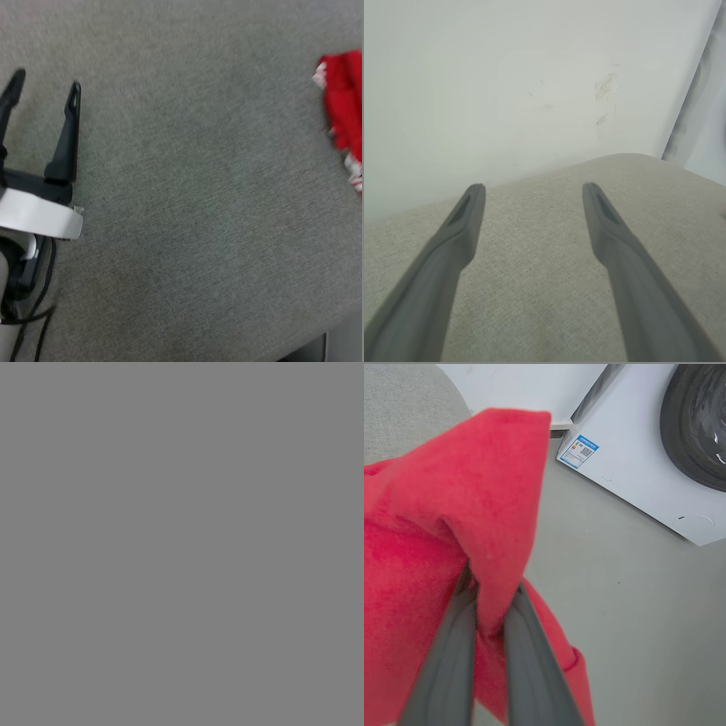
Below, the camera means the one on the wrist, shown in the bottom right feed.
the point at 607,424 distance from viewpoint: 73 centimeters.
farther from camera (the point at 641,383 vs the point at 405,443): The point at 641,383.
point-to-point distance the point at 405,443–the point at 674,380: 62 centimeters.
